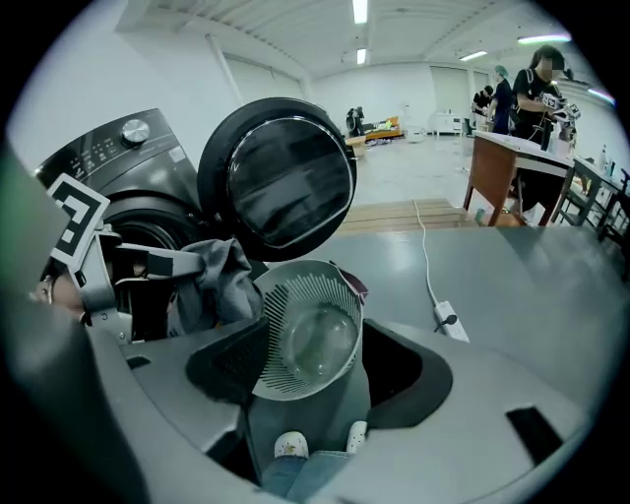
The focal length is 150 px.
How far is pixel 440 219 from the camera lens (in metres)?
0.829

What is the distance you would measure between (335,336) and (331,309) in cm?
10.2

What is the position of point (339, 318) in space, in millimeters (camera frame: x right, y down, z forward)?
(95, 268, 533)

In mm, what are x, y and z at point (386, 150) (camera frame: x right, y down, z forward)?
(1799, -2460, 3092)

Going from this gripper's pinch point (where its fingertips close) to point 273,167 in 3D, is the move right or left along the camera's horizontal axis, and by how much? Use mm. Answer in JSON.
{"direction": "left", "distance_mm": 89}

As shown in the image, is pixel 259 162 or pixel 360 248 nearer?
pixel 259 162

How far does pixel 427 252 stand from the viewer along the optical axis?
596mm

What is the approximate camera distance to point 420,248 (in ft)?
2.053

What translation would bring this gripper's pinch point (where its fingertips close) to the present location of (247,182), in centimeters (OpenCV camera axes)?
(-14.3, -20.1, 19.5)

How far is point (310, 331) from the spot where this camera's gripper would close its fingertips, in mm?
511

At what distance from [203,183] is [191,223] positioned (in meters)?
0.110

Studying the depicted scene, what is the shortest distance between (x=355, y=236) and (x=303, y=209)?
516 mm

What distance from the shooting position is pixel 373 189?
69.54 inches

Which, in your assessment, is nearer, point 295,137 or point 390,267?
point 295,137

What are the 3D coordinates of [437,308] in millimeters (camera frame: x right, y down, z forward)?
(431, 211, 410)

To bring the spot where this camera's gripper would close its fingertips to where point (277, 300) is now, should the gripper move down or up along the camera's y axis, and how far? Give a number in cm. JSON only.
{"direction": "down", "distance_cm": 12.4}

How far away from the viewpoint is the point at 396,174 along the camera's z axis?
1933mm

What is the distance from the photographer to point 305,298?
1.740ft

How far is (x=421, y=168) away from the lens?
187.4 centimetres

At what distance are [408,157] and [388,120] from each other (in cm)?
252.6

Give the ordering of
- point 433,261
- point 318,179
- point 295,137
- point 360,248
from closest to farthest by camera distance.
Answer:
point 295,137, point 318,179, point 433,261, point 360,248

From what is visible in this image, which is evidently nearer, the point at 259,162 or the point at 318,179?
the point at 259,162

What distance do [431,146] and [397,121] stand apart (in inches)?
67.38

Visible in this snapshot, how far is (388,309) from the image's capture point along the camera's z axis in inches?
19.40

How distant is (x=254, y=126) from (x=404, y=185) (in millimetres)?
1945

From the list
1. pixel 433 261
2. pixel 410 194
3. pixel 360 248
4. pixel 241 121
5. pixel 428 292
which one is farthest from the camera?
pixel 410 194

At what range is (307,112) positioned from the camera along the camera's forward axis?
0.293 m
